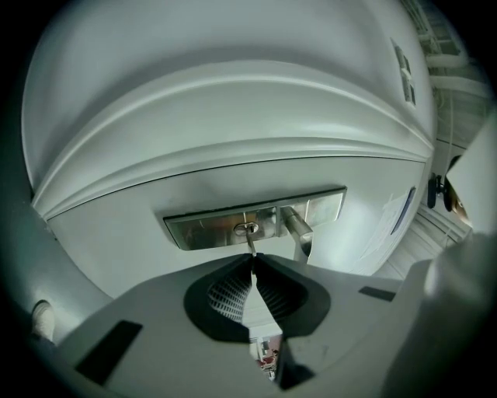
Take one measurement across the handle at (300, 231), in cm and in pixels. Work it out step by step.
Actual span: about 2.9 cm
Edge pixels: (291, 235), (311, 228)
Span in the image = sqrt((311 - 291)^2 + (235 - 228)^2) = 21 px
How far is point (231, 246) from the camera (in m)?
0.206
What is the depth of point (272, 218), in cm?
17.7
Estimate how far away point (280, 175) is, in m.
0.161
